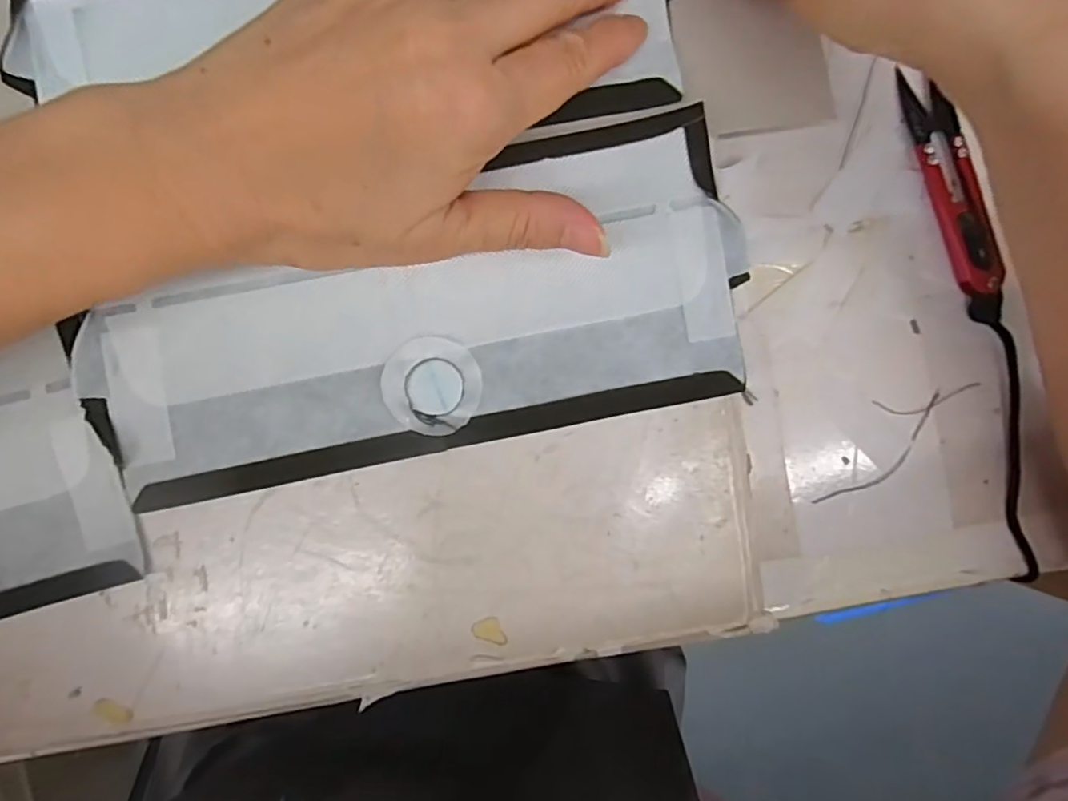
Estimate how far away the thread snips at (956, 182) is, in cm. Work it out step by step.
Edge pixels: (899, 68), (973, 296)
Real size ≈ 10.3 cm
Size in pixels = √((973 − 899)² + (296 − 68)²) = 240 px
Focal length ≈ 590 px
Depth = focal length × real size / size in pixels = 590 × 10.3 / 240 = 25.3 cm
